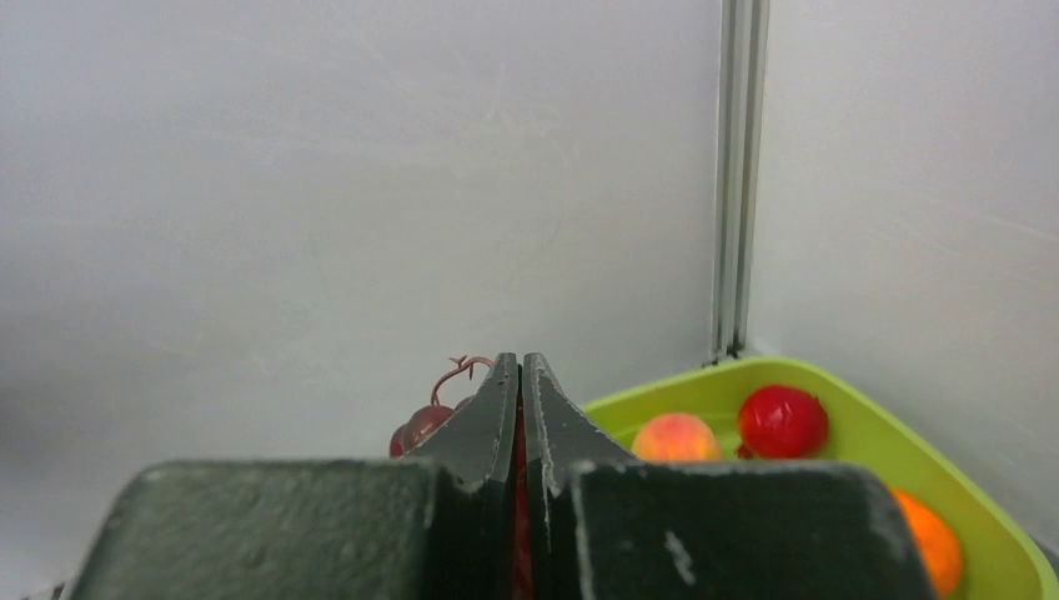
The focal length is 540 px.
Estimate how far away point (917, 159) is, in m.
0.41
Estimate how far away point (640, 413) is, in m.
0.51
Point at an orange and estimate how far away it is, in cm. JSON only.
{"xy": [932, 531], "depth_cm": 37.0}
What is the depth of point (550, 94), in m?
0.47
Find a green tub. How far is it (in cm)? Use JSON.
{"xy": [1009, 574], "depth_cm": 34.1}
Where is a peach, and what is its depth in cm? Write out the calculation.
Position in the image: (674, 438)
Edges: (636, 437), (714, 437)
Span in pixels = 714 - 636 = 78 px
Actual span ≈ 6.7 cm
Distance from the camera = focal length × actual span / span in pixels = 540 × 6.7 / 78 = 46.4 cm
